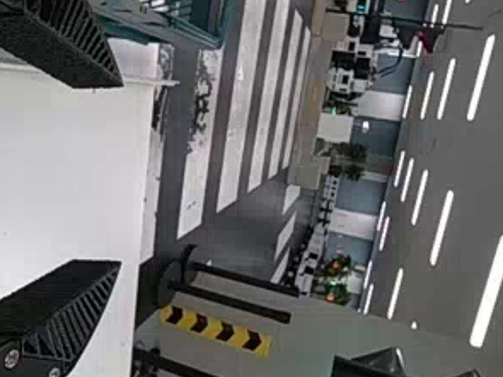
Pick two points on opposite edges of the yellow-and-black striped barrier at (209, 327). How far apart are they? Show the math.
Actual span ≈ 77.4 cm
Opposite edges: (161, 311), (267, 347)
Span in the image = √((267 - 161)² + (347 - 311)²) = 112 px
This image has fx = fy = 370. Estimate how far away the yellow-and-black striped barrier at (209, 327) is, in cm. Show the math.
Depth = focal length · actual span / span in the image = 370 · 77.4 / 112 = 255.7 cm
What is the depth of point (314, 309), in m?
2.905
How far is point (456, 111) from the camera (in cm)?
661.6
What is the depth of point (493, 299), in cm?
361.8
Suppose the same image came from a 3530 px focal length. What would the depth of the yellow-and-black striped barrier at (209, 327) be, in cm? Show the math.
Depth = focal length · actual span / span in the image = 3530 · 77.4 / 112 = 2439.5 cm
